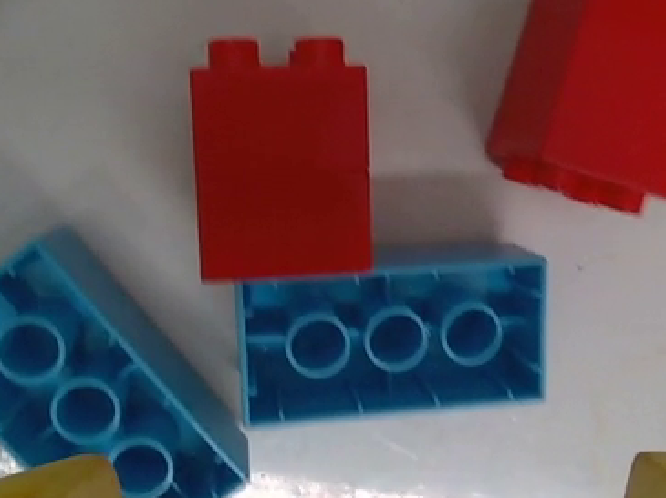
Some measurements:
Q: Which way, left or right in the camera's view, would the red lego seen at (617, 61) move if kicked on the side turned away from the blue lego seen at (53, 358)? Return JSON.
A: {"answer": "left"}
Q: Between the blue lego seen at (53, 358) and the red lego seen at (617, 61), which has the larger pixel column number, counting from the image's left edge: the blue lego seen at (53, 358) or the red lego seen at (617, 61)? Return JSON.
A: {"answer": "the red lego"}
